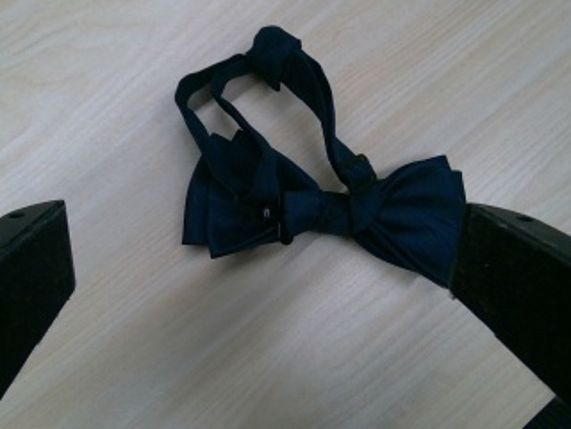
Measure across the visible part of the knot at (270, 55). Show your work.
True size: about 1.9 cm
Edge pixels: (260, 76), (282, 31)
Size in the image = sqrt((282 - 260)^2 + (76 - 31)^2) = 50 px
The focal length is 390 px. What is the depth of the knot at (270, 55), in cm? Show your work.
Depth = focal length * true size / size in the image = 390 * 1.9 / 50 = 14.8 cm
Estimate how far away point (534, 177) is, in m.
0.172
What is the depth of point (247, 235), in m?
0.149
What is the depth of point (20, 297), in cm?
7.2
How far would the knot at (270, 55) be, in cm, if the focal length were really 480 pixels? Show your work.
Depth = focal length * true size / size in the image = 480 * 1.9 / 50 = 18.2 cm
